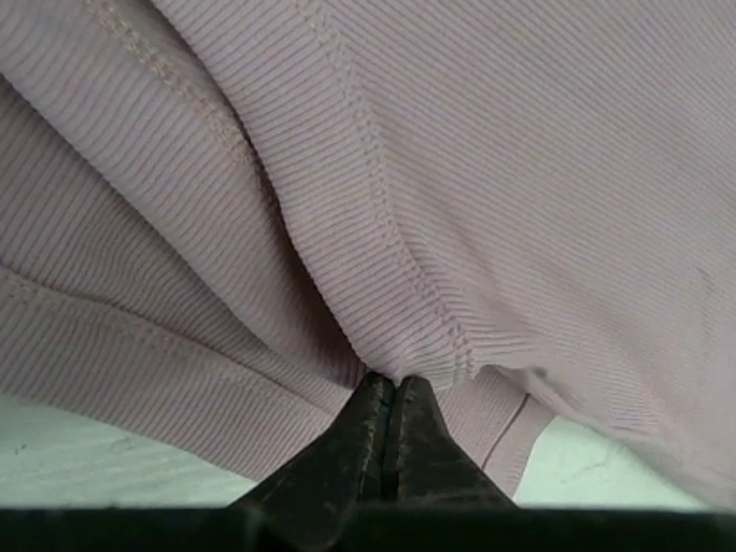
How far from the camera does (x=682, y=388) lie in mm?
250

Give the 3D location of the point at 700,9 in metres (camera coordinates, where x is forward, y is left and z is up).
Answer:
(0.178, -0.086, 0.068)

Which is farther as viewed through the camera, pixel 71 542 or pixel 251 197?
pixel 251 197

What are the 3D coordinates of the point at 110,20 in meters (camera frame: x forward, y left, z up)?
(0.115, 0.040, 0.040)

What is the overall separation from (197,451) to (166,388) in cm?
1.9

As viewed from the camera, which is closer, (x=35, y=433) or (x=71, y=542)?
(x=71, y=542)

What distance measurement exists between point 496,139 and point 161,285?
8.0 cm

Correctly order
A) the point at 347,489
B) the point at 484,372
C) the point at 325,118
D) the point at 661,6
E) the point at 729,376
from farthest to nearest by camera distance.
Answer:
the point at 729,376 → the point at 484,372 → the point at 661,6 → the point at 325,118 → the point at 347,489

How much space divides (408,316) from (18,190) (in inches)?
3.07

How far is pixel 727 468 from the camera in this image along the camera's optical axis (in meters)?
0.292

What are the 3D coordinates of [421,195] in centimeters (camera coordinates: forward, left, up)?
(15.6, -1.2, 1.7)

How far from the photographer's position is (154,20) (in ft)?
0.389

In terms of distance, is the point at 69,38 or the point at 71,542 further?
the point at 69,38

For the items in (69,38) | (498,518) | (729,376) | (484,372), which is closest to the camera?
(498,518)

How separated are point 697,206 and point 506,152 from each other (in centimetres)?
8.3

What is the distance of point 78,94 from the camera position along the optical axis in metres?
0.117

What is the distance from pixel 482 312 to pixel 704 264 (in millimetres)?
97

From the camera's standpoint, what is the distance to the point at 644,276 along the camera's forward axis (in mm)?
210

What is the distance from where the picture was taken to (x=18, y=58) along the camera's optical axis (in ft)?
0.362

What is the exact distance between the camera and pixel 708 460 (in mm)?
282

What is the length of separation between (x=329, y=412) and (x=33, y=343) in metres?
0.070

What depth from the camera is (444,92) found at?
151mm

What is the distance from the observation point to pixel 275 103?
0.130m
